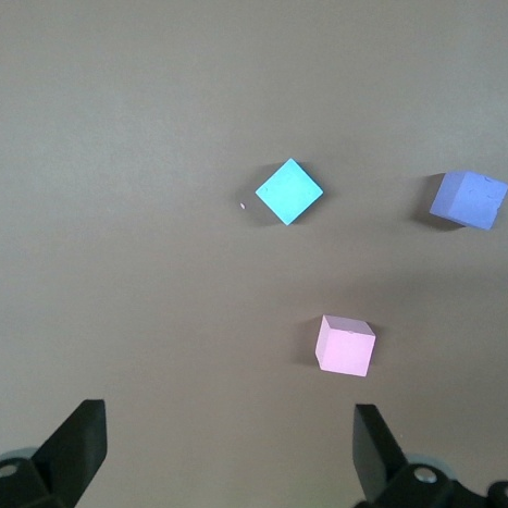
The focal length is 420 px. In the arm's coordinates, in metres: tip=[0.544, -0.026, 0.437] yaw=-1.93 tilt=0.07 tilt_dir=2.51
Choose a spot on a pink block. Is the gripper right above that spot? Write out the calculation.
Pink block: at (346, 339)
Going straight down, the gripper lands at: (255, 261)
Error right in the image ≈ 0.120 m
Error up in the image ≈ -0.099 m
Image right, in the arm's axes = (cos(yaw), sin(yaw)) = (cos(-1.93), sin(-1.93)) = (-0.352, -0.936)
Image up, in the arm's axes = (-sin(yaw), cos(yaw)) = (0.936, -0.352)
Move = error right × image right + error up × image up = 0.120 × (-0.352, -0.936) + (-0.099) × (0.936, -0.352) = (-0.135, -0.077) m
Target = tip + move = (0.544, -0.026) + (-0.135, -0.077) = (0.409, -0.103) m
Distance to move = √((-0.135)² + (-0.077)²) = 0.155 m
Lined up (within 0.02 m)? 0.155 ≥ 0.02, so no
